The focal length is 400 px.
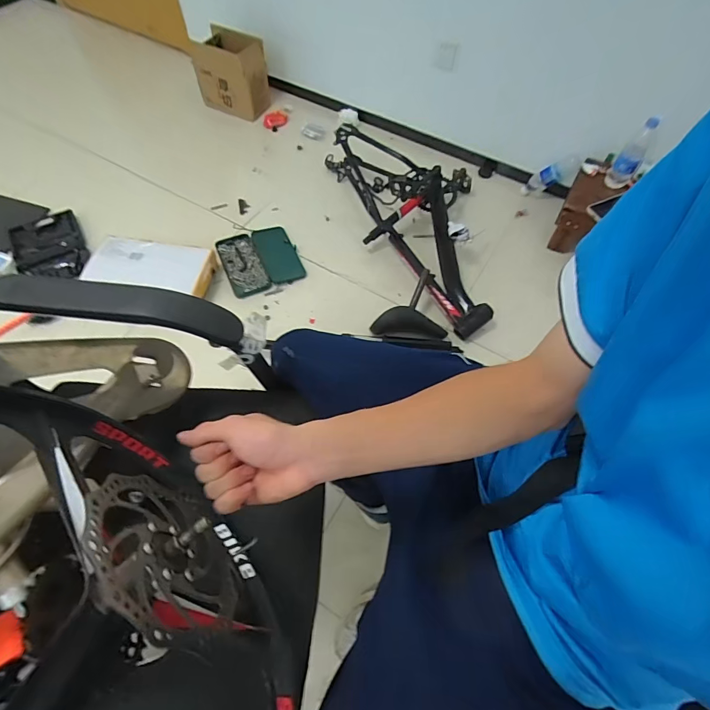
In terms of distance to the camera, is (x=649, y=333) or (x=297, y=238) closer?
(x=649, y=333)

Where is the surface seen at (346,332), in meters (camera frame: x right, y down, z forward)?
(-0.025, -0.069, 1.227)

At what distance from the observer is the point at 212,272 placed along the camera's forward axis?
1244 millimetres

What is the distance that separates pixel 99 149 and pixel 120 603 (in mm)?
1998

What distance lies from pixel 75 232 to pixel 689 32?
6.276 feet

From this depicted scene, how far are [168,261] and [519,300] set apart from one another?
1138 mm

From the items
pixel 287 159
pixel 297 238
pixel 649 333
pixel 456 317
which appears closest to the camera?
pixel 649 333

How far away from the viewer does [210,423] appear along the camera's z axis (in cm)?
37.2

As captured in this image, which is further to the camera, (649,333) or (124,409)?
(124,409)

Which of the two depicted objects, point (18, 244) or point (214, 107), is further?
point (214, 107)

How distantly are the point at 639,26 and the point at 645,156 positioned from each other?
352mm

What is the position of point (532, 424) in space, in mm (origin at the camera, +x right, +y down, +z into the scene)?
(168, 66, 382)

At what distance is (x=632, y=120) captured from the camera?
1351 millimetres

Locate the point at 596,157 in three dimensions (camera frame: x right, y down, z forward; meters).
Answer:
(0.880, -0.718, 1.465)

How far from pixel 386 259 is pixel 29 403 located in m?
1.218

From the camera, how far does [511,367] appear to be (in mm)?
383

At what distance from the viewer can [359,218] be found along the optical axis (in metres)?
1.433

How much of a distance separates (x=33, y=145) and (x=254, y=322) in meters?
1.617

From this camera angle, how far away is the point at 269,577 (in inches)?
20.85

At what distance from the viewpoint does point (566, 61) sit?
107.0 cm

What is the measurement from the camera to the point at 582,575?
0.327 m

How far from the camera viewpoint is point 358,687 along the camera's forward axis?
1.560ft

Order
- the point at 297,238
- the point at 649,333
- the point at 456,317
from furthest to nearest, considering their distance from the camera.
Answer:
the point at 297,238 > the point at 456,317 > the point at 649,333
